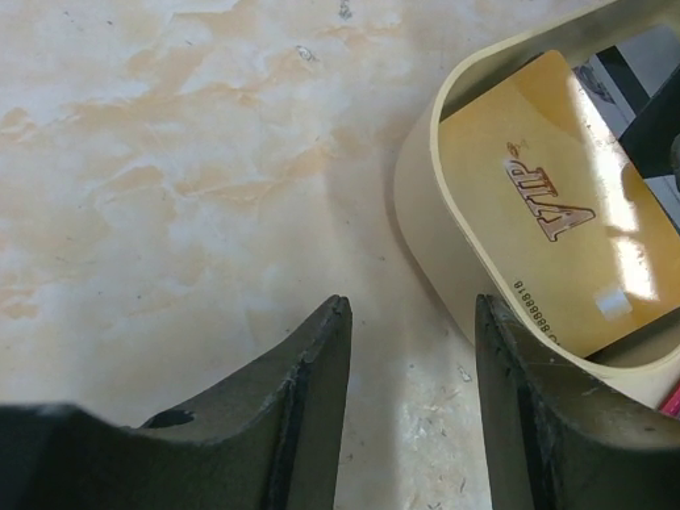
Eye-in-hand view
- Which object, the spot at pixel (624, 398) or the spot at pixel (411, 96), has more distance to the camera? Reply in plain English.
- The spot at pixel (411, 96) is more distant.
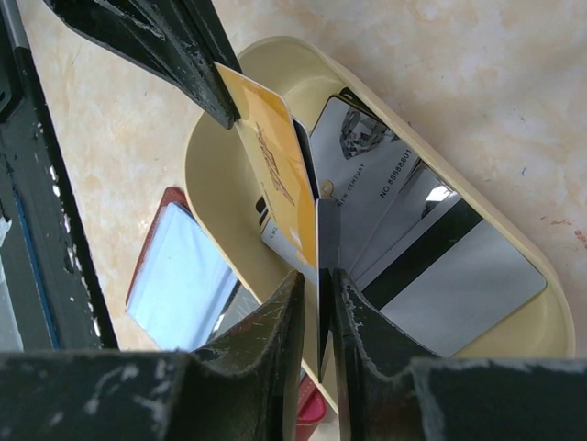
- Which object, the spot at pixel (403, 180) or the spot at pixel (121, 296), has more distance to the camera? Reply in plain English.
- The spot at pixel (121, 296) is more distant.
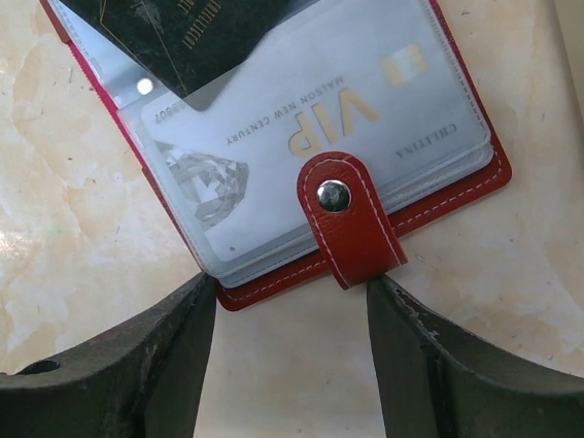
- Which object, the spot at pixel (285, 137) or the spot at pixel (118, 369), has more distance to the camera? Reply in plain English.
- The spot at pixel (285, 137) is more distant.
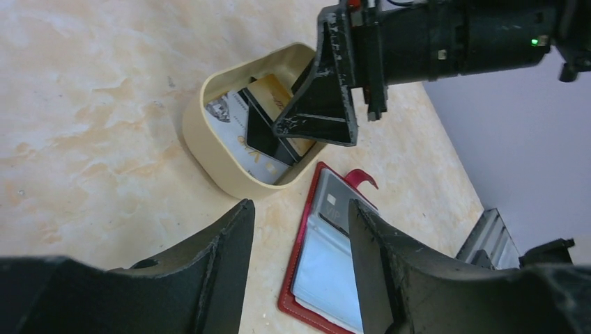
- Which object, the spot at pixel (90, 152) or the spot at pixel (286, 222), has more distance to the camera? Reply in plain English.
- The spot at pixel (286, 222) is more distant.
